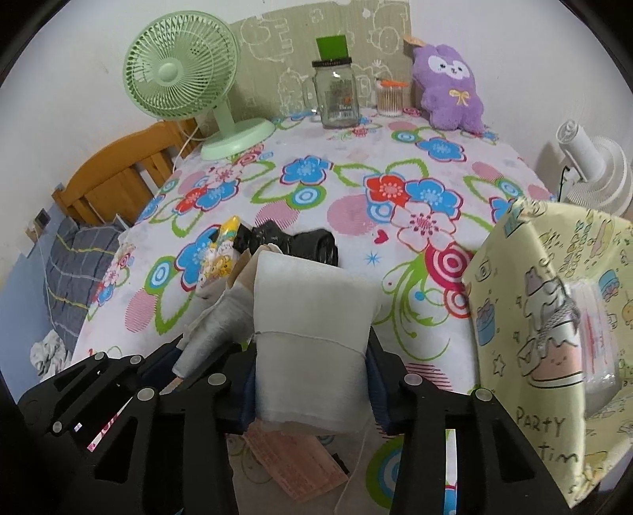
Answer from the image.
The range from the camera to pixel (296,87) is 446mm.
The distance from the camera to pixel (368,185) comes out to 279mm.
The actual distance between pixel (368,185) and pixel (307,263) is close to 202mm.
In this image, pixel (307,263) is behind pixel (262,353) by roughly 27mm.
Out of pixel (494,385) and pixel (427,322), the one further from the camera is pixel (427,322).
